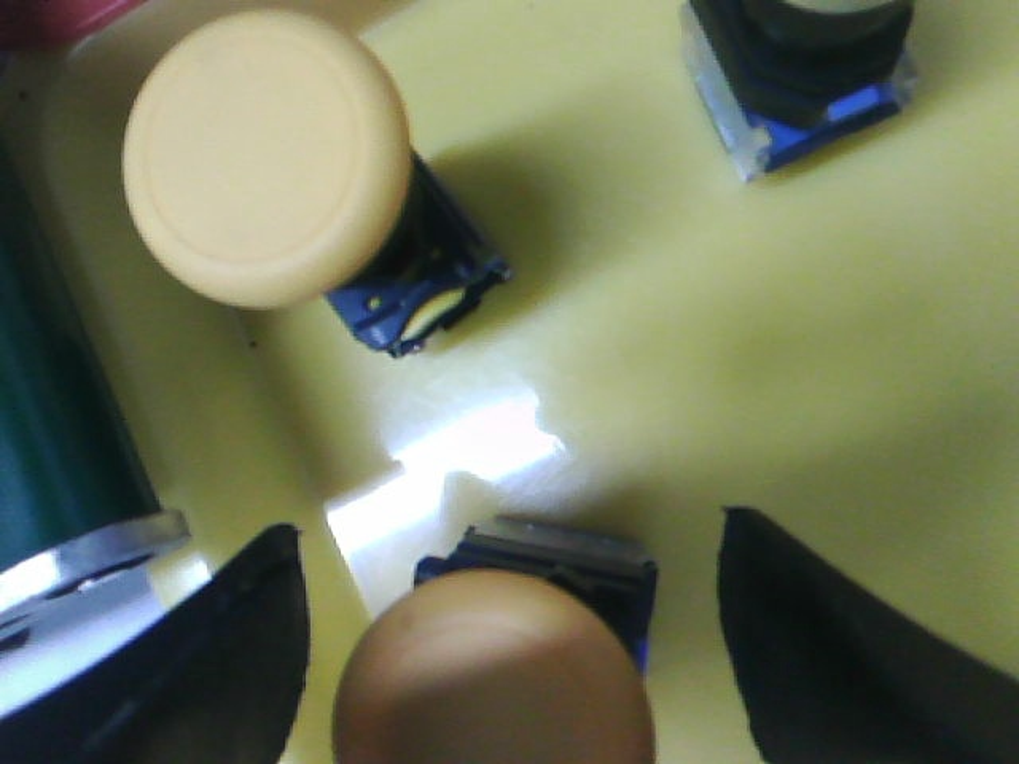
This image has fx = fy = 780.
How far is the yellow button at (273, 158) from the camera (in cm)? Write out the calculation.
True span ≈ 3.8 cm
Edges: (123, 158), (409, 158)
Apparent span = 409 − 123 = 286 px
Depth = focal length × true span / apparent span = 780 × 3.8 / 286 = 10.4 cm
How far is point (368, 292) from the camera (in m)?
0.136
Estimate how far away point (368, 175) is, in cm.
10.0
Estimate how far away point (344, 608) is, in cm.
16.9
